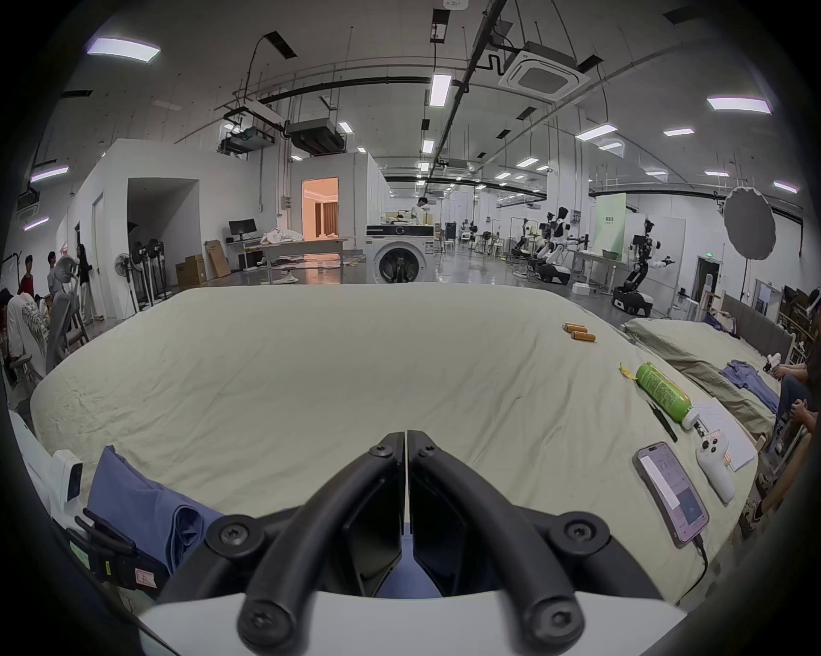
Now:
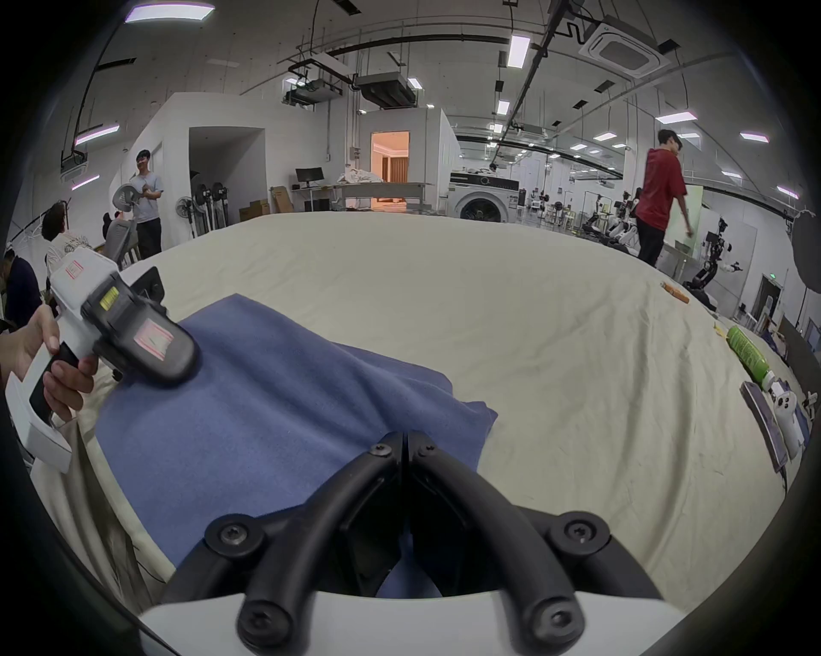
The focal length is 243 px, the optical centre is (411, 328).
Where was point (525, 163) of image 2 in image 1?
[454, 197]
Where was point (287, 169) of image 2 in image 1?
[221, 221]
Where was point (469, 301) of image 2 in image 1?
[299, 428]
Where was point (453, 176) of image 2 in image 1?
[369, 228]
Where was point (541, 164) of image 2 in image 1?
[469, 196]
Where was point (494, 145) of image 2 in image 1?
[423, 183]
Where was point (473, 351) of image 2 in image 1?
[281, 484]
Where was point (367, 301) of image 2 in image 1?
[227, 433]
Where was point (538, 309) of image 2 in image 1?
[361, 429]
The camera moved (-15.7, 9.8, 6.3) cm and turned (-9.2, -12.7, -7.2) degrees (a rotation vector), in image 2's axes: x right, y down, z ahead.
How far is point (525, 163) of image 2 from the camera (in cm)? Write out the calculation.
In image 1: (454, 197)
Lens distortion: too large to triangulate
Depth by eye ≈ 598.6 cm
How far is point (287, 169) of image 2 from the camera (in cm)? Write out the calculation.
In image 1: (221, 221)
Lens distortion: too large to triangulate
Depth by eye ≈ 451.4 cm
